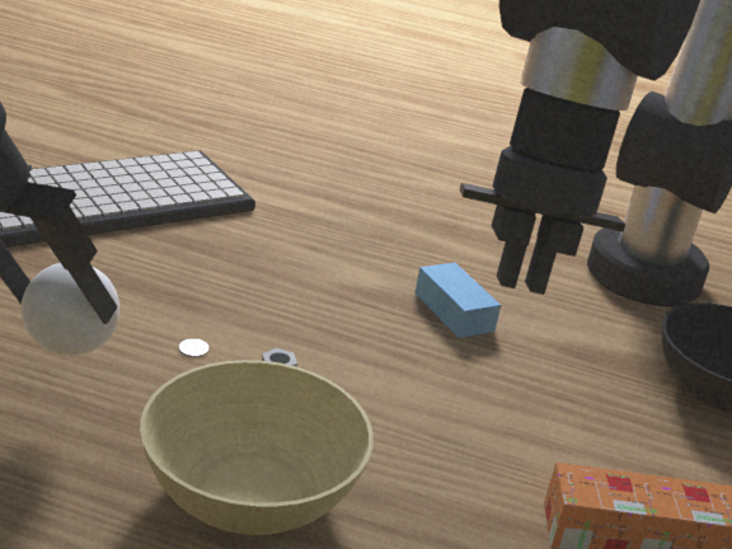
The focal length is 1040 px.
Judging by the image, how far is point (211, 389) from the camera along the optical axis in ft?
2.439

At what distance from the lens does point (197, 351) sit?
85.3 centimetres

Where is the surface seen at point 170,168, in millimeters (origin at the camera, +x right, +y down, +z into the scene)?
(-207, -112, 1113)

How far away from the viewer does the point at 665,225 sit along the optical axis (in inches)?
40.02

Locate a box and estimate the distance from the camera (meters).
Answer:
(681, 521), 0.695 meters

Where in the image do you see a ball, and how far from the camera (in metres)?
[65, 313], 0.707 metres

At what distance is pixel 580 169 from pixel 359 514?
0.906 ft

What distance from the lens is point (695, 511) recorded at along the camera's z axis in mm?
704

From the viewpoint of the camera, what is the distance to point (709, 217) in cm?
124.6

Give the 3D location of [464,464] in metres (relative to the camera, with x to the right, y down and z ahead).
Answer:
(0.074, 0.143, 0.777)

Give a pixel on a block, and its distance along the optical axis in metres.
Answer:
(458, 299), 0.933 metres

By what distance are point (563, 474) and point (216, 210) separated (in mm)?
494

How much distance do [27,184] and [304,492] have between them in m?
0.274

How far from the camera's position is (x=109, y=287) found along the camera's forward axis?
73.3cm

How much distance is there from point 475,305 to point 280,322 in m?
0.174

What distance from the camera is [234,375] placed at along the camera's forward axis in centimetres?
74.9

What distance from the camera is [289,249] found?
102.9 cm
